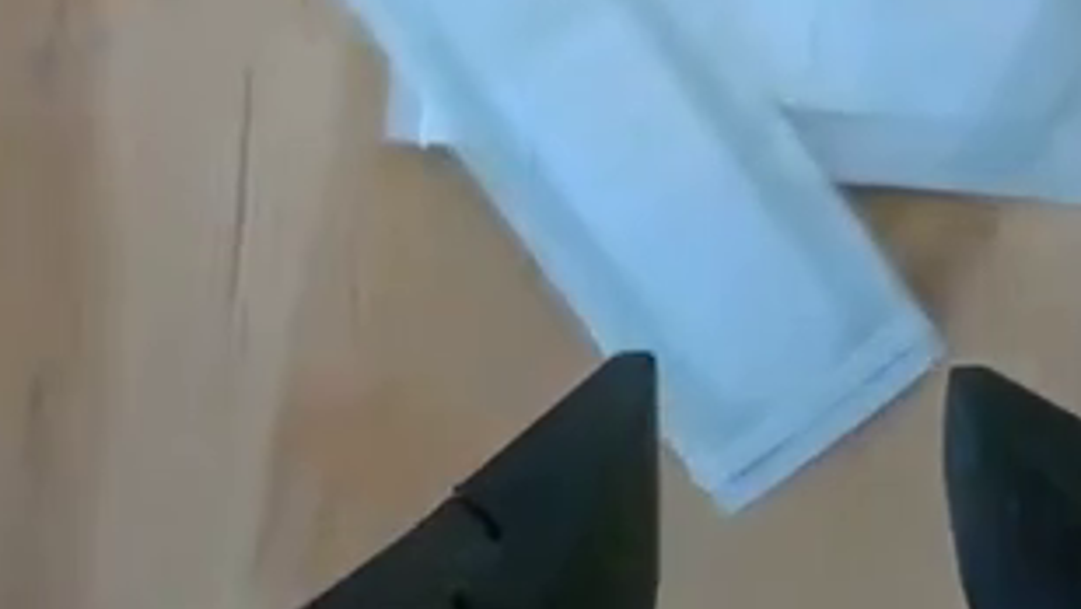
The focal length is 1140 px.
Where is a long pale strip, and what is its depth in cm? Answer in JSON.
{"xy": [697, 243], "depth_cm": 13.7}
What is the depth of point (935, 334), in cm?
14.1
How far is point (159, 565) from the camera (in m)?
0.131
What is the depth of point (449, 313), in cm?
13.5
